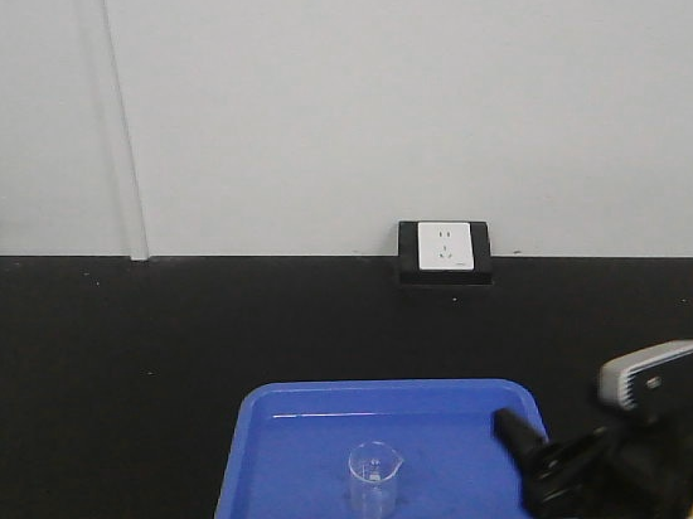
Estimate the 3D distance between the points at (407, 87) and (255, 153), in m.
0.261
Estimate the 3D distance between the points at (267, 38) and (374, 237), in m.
0.363
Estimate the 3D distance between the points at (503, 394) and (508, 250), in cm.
36.5
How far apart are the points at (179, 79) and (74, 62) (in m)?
0.155
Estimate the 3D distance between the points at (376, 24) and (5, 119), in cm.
59.0
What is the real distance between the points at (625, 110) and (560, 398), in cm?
64.4
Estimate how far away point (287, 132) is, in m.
0.969
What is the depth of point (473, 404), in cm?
72.8
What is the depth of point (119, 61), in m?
0.925
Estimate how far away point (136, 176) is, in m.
1.001
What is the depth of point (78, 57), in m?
0.923
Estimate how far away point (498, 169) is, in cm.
99.3
